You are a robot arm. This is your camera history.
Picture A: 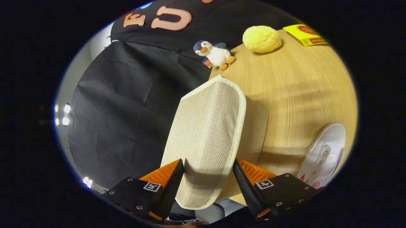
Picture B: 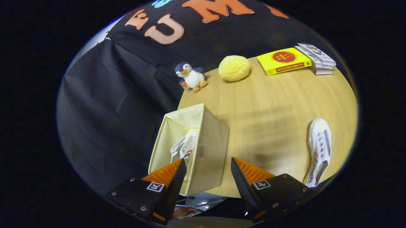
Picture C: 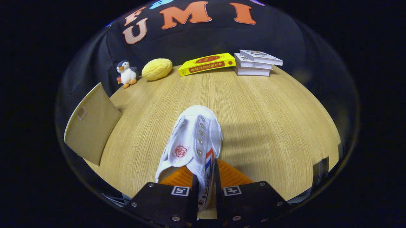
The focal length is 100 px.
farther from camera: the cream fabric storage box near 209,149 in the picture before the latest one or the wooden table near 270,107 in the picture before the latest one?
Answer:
wooden table
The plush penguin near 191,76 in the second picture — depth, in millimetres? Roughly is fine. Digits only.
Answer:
572
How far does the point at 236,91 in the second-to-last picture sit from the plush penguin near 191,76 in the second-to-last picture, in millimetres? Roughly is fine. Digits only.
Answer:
296
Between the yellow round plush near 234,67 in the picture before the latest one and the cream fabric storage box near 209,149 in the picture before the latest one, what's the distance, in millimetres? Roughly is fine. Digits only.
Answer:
398
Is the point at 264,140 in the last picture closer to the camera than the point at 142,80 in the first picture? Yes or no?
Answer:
Yes.
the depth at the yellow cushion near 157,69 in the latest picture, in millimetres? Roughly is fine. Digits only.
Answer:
416
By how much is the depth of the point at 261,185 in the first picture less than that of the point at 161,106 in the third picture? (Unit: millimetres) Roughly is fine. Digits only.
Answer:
242
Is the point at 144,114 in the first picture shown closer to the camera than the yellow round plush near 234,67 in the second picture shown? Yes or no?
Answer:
No.
